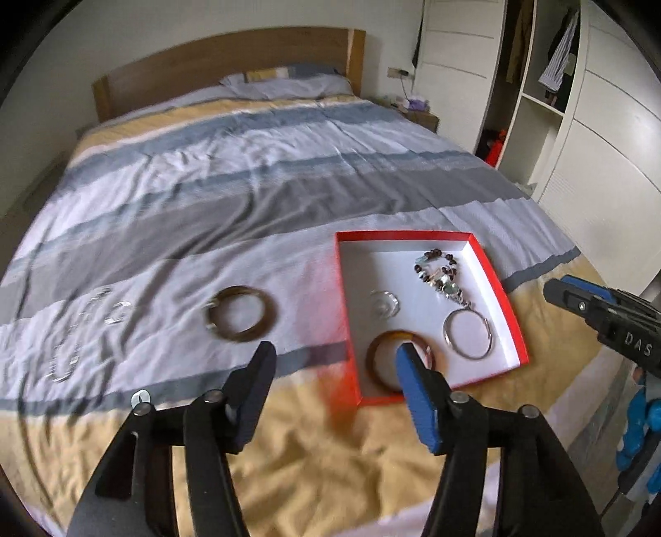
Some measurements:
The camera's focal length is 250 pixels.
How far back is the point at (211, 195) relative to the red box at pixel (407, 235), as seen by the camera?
10 centimetres
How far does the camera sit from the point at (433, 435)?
6 centimetres
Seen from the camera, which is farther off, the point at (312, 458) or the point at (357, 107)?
The point at (357, 107)
